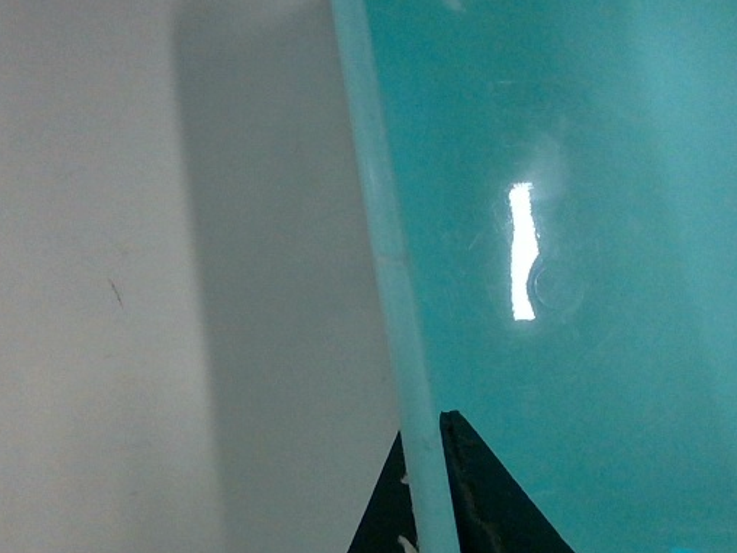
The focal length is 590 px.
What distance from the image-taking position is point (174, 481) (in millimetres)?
154

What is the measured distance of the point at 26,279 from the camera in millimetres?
161

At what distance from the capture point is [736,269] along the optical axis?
169mm

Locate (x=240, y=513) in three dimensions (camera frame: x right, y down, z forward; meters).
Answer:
(-0.034, 0.062, 0.152)

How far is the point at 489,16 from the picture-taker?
17.9 cm

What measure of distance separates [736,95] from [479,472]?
6.46 inches

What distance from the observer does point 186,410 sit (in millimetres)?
157

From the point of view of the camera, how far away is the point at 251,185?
0.169 m

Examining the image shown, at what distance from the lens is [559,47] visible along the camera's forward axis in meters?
0.179

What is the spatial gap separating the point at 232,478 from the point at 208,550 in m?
0.019

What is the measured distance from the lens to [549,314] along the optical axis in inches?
6.37

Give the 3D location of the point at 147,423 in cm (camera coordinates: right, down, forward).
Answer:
(-6.0, 4.0, 15.8)

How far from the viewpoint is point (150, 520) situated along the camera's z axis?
0.152 m

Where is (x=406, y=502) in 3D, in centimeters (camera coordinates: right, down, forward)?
(0.5, 2.8, 7.2)

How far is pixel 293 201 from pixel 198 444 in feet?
0.238

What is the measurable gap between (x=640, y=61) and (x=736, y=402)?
10.5 centimetres

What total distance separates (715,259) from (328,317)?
0.375ft

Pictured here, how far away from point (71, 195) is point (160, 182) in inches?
0.95
